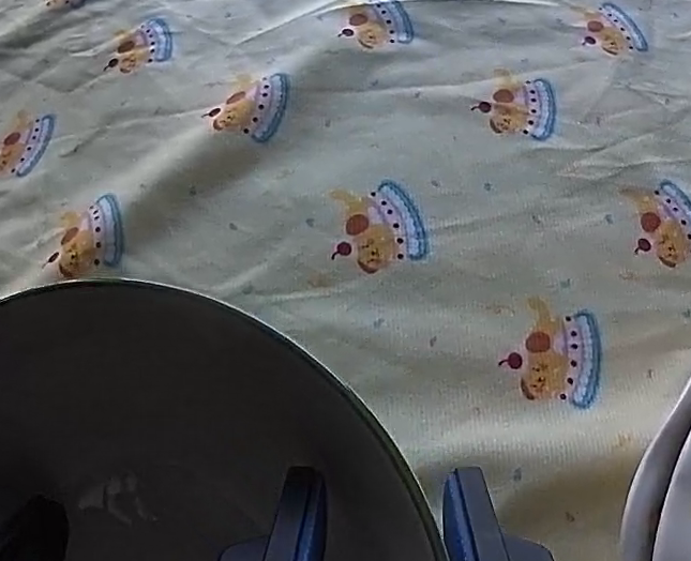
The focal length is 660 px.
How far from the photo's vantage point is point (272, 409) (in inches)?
4.71

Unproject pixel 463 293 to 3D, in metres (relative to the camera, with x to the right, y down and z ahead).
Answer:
(0.042, 0.005, 0.236)

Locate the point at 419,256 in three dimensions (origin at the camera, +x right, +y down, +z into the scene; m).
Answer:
(0.027, -0.009, 0.243)

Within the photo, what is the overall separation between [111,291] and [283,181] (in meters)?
0.148

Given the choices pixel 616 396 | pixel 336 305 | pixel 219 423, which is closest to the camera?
pixel 219 423

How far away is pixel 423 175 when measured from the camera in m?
0.260

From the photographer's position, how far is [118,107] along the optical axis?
288mm

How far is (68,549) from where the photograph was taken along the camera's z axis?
135 millimetres

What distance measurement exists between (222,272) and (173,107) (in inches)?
3.54

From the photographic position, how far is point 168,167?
10.23 inches

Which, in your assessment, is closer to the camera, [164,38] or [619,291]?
[619,291]

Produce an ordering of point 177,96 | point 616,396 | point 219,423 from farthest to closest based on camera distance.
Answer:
point 177,96
point 616,396
point 219,423

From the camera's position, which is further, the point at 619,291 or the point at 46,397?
the point at 619,291

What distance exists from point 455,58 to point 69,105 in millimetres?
185

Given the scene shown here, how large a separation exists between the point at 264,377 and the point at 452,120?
18.6 centimetres

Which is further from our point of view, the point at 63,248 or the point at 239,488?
the point at 63,248

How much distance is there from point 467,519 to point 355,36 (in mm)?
247

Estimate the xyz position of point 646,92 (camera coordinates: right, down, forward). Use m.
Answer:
(0.138, -0.089, 0.276)

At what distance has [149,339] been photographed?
124 mm

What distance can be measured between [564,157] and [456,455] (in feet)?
0.435

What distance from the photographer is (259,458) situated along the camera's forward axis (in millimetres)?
123

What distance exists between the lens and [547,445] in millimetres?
205

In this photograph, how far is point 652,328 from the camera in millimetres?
225
